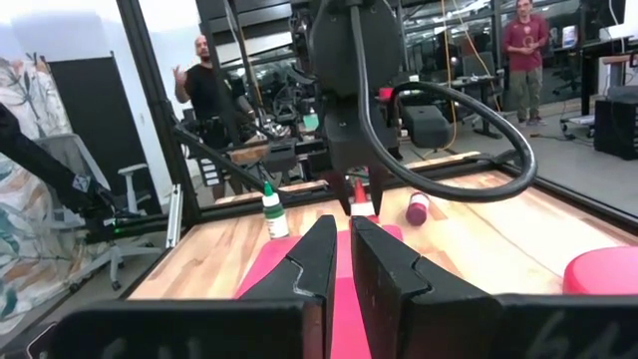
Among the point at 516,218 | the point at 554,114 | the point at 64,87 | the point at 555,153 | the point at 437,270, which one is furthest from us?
the point at 554,114

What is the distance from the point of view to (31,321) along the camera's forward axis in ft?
7.435

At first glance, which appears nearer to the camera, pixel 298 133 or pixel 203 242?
pixel 203 242

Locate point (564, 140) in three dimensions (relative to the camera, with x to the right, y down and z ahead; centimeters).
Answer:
(287.8, -43.3, 372.0)

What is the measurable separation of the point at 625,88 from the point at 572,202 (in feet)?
12.636

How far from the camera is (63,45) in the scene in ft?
9.970

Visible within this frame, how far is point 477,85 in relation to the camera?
14.324 feet

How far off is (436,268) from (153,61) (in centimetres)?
79.0

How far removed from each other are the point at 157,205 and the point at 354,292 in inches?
129.64

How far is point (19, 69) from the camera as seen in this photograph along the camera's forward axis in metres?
2.521

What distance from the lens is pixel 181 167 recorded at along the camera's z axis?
754 millimetres

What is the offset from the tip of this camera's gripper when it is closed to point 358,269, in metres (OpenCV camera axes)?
(0.002, 0.009, -0.013)

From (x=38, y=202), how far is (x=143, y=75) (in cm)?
254.9

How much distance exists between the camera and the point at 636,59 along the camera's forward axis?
126.19 inches

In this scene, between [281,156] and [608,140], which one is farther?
[608,140]

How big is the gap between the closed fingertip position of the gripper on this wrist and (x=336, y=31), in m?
0.157

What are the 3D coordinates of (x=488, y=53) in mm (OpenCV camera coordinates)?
(2339, -1684, 4364)

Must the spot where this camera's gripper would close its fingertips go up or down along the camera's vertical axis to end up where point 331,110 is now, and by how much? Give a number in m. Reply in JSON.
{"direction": "up", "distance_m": 0.078}

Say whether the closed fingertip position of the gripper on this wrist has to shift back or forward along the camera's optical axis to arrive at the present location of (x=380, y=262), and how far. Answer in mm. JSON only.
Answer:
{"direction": "back", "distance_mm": 34}

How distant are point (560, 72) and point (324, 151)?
17.791ft

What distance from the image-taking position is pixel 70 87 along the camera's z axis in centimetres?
285.0

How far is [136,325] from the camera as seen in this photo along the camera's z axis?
0.035 m

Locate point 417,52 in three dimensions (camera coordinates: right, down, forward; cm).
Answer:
(141.5, -176.1, 454.6)

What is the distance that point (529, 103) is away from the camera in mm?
4294

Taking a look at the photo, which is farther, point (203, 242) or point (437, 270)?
point (203, 242)

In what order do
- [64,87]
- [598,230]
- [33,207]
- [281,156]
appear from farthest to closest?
[64,87] > [33,207] > [598,230] > [281,156]

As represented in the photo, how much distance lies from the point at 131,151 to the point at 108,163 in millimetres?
230
